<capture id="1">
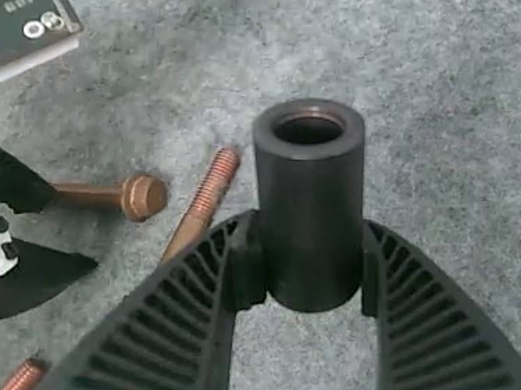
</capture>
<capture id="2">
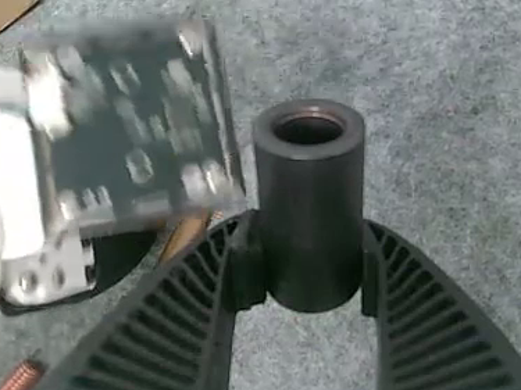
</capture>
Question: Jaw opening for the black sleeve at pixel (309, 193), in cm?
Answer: 2.0 centimeters

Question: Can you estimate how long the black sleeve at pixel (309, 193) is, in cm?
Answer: 4.2 centimeters

